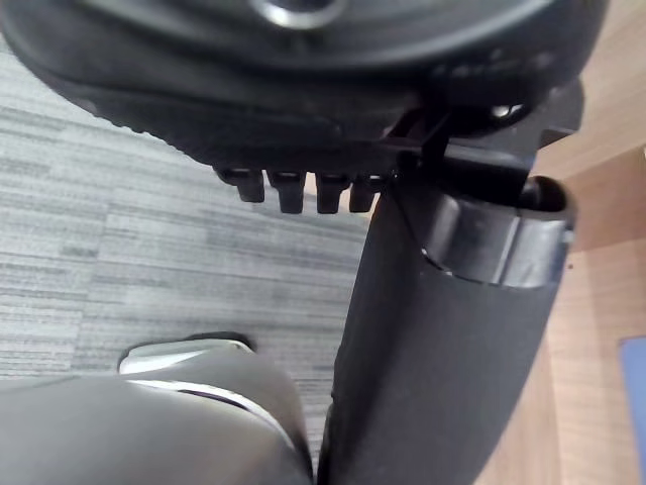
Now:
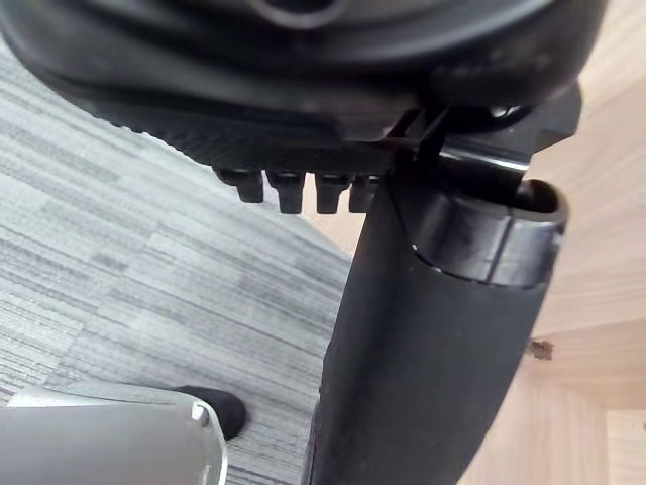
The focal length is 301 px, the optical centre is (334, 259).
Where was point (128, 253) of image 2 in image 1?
[92, 239]
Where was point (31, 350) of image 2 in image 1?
[45, 344]
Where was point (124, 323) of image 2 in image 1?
[117, 301]
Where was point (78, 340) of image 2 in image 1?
[83, 325]
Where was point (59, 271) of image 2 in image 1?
[36, 273]
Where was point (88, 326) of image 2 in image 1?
[87, 312]
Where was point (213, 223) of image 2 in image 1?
[162, 190]
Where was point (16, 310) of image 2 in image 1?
[15, 317]
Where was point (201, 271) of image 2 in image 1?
[168, 238]
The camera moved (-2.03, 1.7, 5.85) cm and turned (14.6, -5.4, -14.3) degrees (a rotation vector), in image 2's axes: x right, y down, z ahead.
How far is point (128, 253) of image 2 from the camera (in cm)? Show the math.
In image 1: (92, 239)
Lens distortion: small
With the camera's turn undone = (92, 239) rotated by (-14.6, 5.4, 14.3) degrees = (139, 262)
Parallax in x = 139 - 128 = 11 px
Pixels from centre = 139 - 334 = -195 px
Depth = (focal length * move right - pixels from centre * move ahead) / parallax = (301 * (-2.03) - (-195) * 5.85) / 11 = (-611.03 - (-1140.75)) / 11 = 529.72 / 11 = 48.2 cm
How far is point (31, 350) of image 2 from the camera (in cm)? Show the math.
In image 1: (45, 344)
Lens distortion: small
With the camera's turn undone = (45, 344) rotated by (-14.6, 5.4, 14.3) degrees = (56, 349)
Parallax in x = 56 - 31 = 25 px
Pixels from centre = 56 - 334 = -278 px
Depth = (focal length * move right - pixels from centre * move ahead) / parallax = (301 * (-2.03) - (-278) * 5.85) / 25 = (-611.03 - (-1626.3)) / 25 = 1015.27 / 25 = 40.6 cm
